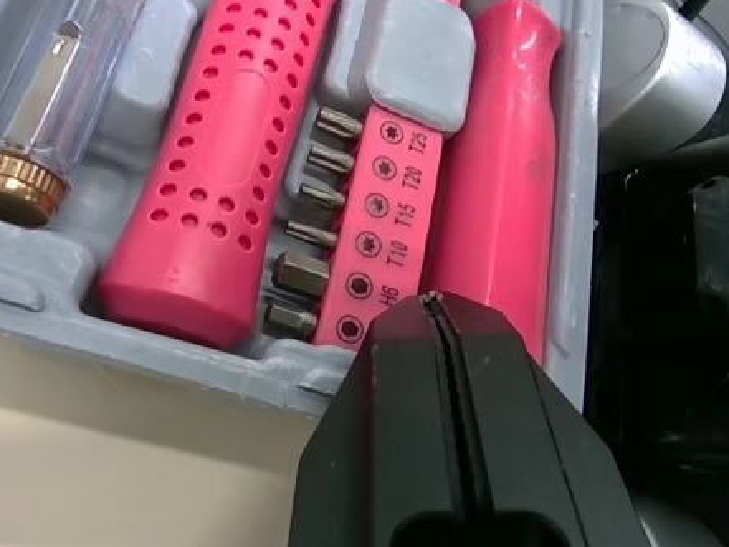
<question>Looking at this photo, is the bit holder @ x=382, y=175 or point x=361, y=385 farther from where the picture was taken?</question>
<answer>bit holder @ x=382, y=175</answer>
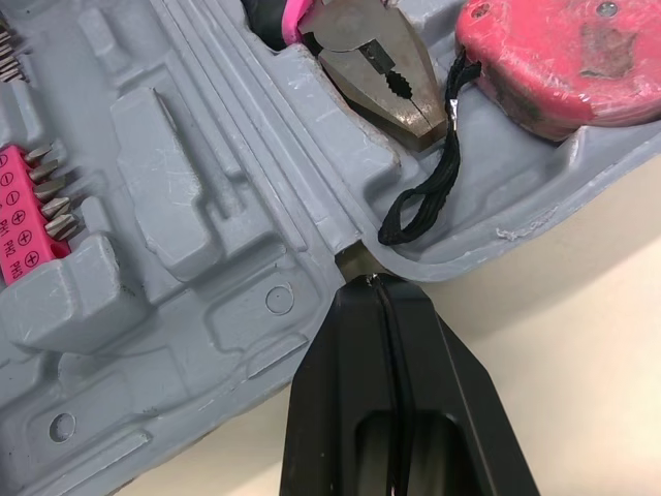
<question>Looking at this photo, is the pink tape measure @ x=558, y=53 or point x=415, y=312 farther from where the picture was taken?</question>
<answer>pink tape measure @ x=558, y=53</answer>
